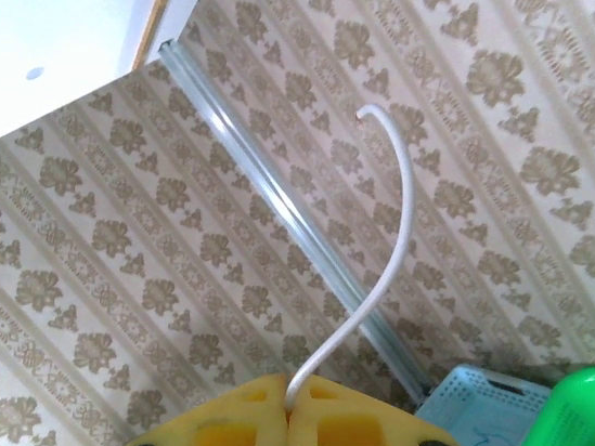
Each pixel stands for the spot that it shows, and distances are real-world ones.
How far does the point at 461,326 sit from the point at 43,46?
9.398ft

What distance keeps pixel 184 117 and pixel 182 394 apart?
21.03 inches

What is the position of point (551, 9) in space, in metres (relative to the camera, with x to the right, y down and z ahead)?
(0.251, -0.212, 0.430)

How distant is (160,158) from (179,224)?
0.435ft

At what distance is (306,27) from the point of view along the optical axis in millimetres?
632

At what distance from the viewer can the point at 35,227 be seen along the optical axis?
2.208 feet

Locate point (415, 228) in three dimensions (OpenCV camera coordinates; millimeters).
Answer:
(202, 11, 734)

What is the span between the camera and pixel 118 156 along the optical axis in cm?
76.7

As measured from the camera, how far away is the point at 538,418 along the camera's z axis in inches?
24.80

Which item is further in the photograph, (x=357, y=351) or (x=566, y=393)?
(x=357, y=351)

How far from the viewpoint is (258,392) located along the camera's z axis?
0.263 feet

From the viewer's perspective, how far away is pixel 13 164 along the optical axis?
67.1 centimetres

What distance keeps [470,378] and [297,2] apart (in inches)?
29.30

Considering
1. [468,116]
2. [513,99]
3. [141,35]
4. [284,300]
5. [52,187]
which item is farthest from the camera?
[141,35]

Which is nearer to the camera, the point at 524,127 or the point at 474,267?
the point at 524,127

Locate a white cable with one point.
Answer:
(403, 234)

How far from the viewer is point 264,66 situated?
73.4cm

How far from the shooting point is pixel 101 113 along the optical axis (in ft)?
2.51
